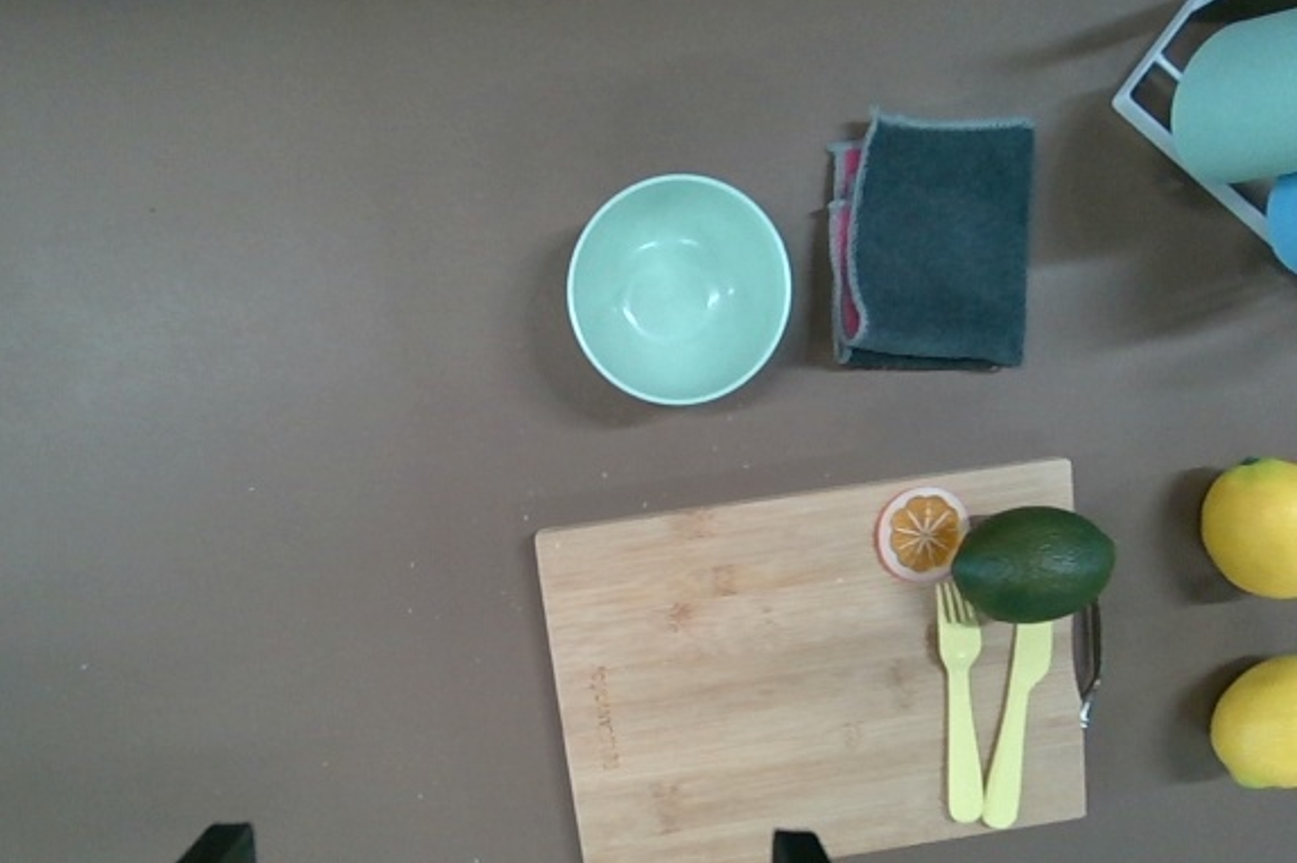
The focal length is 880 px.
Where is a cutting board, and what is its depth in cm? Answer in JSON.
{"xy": [751, 681], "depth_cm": 54.3}
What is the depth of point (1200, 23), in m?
0.50
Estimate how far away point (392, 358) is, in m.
0.52
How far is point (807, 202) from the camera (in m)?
0.51
